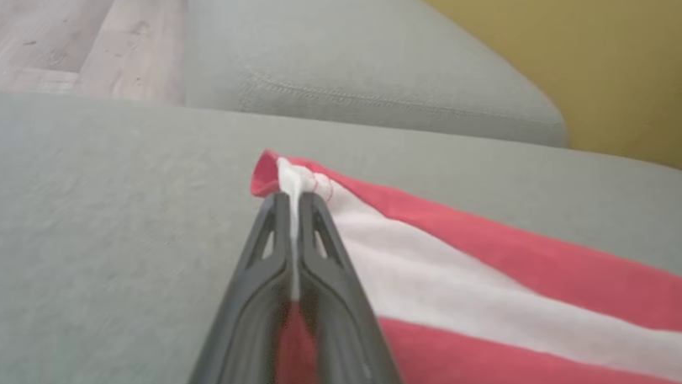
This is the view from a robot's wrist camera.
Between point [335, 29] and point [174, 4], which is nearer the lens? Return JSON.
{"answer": "point [335, 29]"}
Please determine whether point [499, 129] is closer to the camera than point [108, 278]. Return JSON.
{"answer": false}
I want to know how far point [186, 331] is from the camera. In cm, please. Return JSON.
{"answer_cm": 16.0}
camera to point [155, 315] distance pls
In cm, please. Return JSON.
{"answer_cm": 16.1}
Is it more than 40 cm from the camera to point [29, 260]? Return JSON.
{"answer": false}
